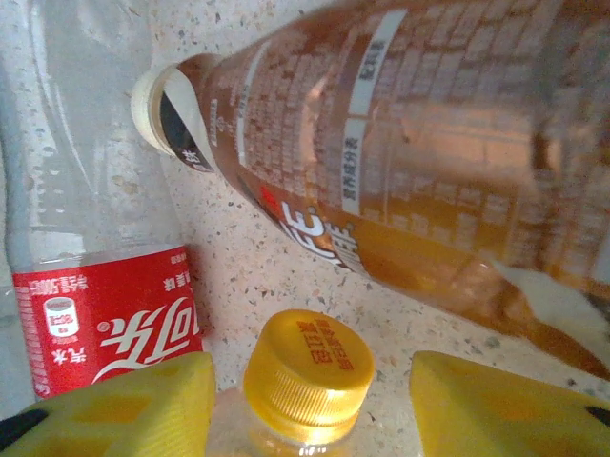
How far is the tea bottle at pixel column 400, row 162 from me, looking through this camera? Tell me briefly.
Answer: The tea bottle at pixel column 400, row 162 sits 2.0 inches from the camera.
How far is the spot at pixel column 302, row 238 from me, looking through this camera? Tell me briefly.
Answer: The spot at pixel column 302, row 238 sits 3.0 inches from the camera.
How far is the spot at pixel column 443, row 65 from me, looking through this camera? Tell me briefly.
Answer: The spot at pixel column 443, row 65 sits 1.8 inches from the camera.
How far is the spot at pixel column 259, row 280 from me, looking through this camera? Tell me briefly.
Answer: The spot at pixel column 259, row 280 sits 5.7 inches from the camera.
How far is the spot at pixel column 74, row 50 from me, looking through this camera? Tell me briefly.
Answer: The spot at pixel column 74, row 50 sits 5.0 inches from the camera.
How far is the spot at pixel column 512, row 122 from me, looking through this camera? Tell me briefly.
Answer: The spot at pixel column 512, row 122 sits 1.6 inches from the camera.
